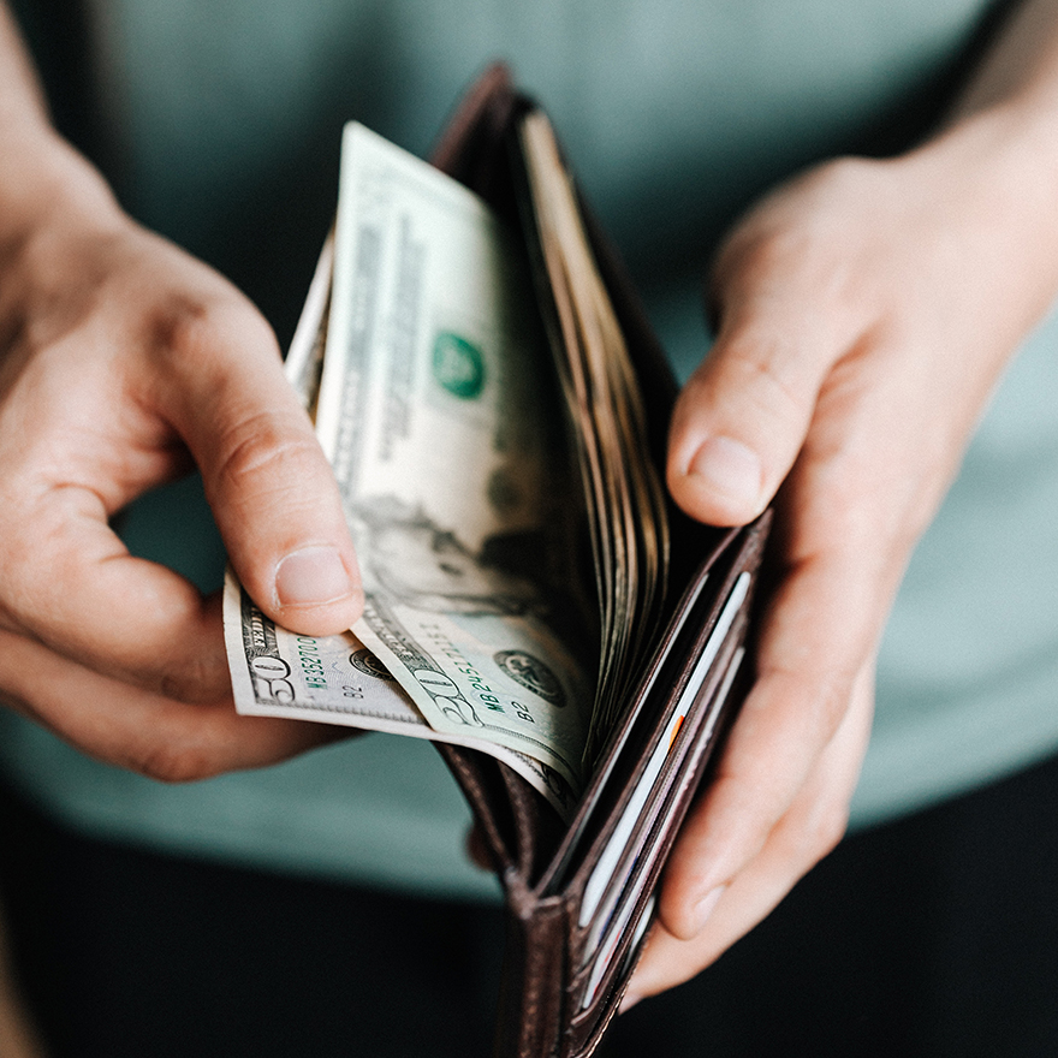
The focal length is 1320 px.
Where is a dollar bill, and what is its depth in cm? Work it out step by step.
Position in the image: (451, 462)
Edge pixels: (374, 135), (576, 789)
Apparent size = √((576 − 374)² + (789 − 135)²) = 684 px
Real size ≈ 13.3 cm
Distance from the camera = focal length × real size / apparent size = 1320 × 13.3 / 684 = 25.7 cm
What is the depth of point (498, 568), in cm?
24.5
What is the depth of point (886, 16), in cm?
27.9
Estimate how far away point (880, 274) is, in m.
0.24
